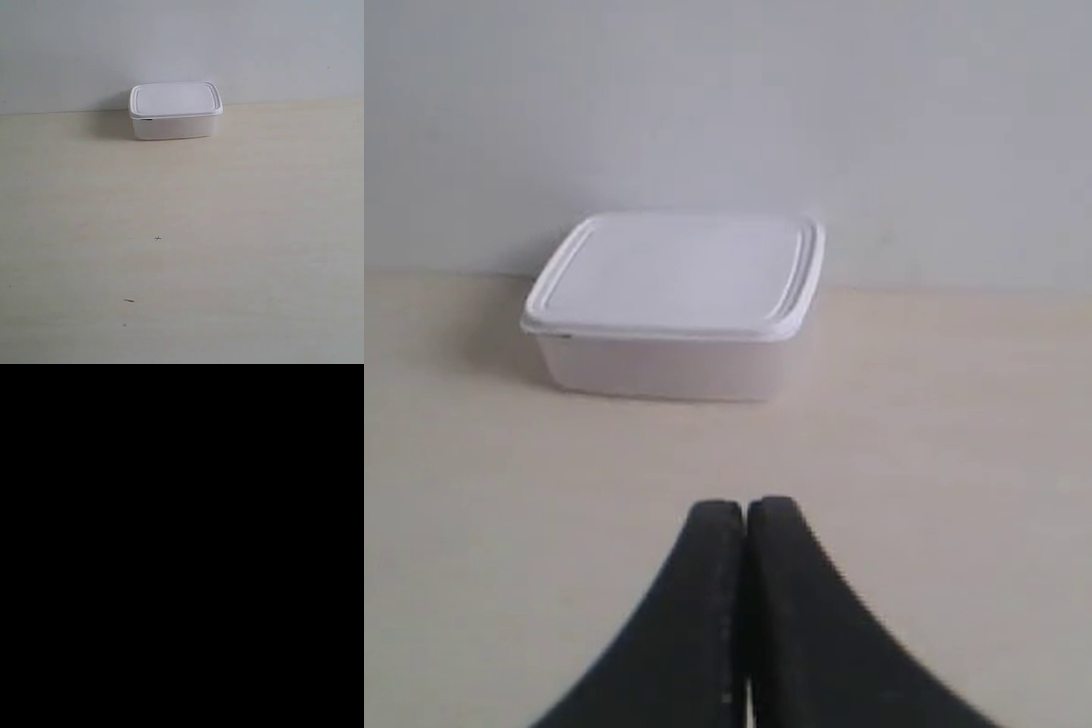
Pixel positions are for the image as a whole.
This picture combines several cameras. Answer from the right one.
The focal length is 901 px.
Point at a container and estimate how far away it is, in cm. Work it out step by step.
Location: (680, 300)
Endpoints: (525, 298), (809, 312)
Span in pixels = √((809 − 525)² + (312 − 298)²) = 284 px
Real span ≈ 19.0 cm
Depth = focal length × real span / span in pixels = 901 × 19.0 / 284 = 60.3 cm
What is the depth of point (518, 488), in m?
0.55
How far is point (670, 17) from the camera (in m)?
0.57
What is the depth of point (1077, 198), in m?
0.58
